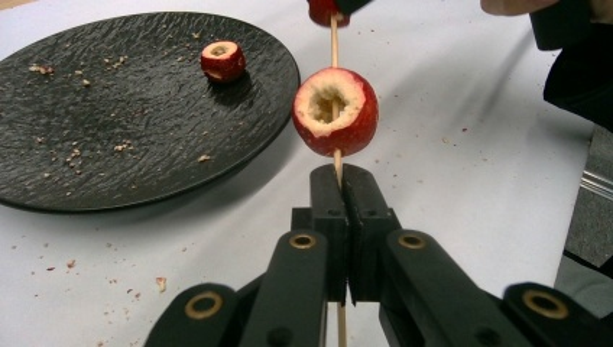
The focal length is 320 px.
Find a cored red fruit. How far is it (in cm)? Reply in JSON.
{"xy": [346, 133], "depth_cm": 9.5}
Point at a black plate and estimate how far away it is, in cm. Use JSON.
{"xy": [104, 142], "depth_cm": 18.8}
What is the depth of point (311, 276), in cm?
6.0
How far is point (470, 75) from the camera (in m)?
0.267
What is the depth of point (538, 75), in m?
0.269
